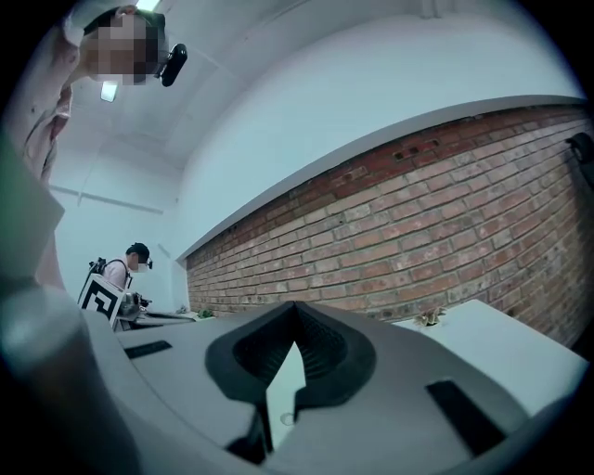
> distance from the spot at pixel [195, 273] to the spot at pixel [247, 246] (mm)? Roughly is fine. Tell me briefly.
About 1001mm.
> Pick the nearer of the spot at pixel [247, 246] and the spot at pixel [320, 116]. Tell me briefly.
Closer: the spot at pixel [320, 116]
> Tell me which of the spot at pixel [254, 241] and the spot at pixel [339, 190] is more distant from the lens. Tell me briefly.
The spot at pixel [254, 241] lies farther out.
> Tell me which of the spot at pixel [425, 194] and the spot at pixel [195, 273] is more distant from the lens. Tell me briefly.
I'd go with the spot at pixel [195, 273].
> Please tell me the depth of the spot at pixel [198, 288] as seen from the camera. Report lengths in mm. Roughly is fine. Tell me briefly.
That's 1268mm.
